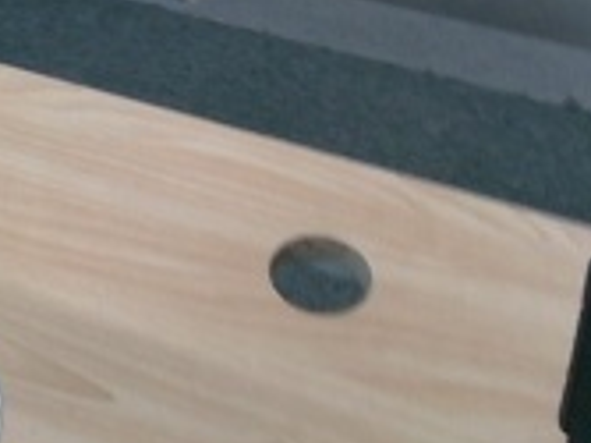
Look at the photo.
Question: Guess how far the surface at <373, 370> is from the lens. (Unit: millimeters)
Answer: Around 354 mm.

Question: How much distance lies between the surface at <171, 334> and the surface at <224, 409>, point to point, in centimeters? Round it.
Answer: Estimated: 4 cm.

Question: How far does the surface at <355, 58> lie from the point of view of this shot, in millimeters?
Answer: That's 1524 mm.

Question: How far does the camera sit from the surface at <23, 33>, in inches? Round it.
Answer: I'd estimate 58 in.

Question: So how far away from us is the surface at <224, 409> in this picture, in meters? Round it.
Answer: Its depth is about 0.33 m.

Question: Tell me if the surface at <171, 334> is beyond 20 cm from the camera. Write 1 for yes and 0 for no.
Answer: 1

